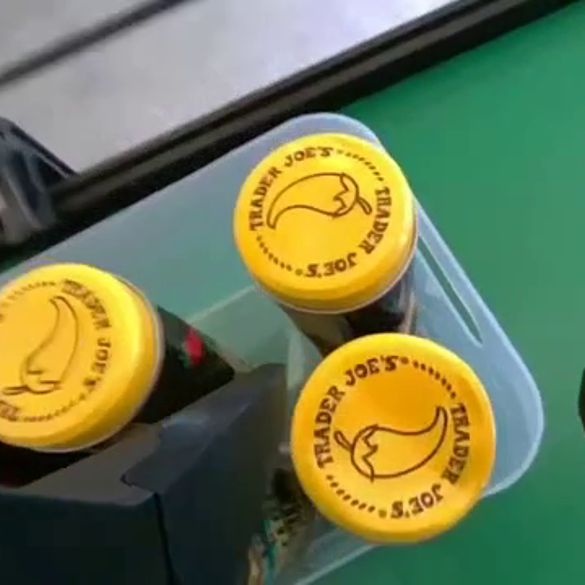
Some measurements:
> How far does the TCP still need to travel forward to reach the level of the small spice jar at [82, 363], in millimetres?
21 millimetres
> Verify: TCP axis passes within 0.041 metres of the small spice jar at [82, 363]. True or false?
false
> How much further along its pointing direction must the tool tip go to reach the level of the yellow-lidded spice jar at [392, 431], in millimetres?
6 millimetres
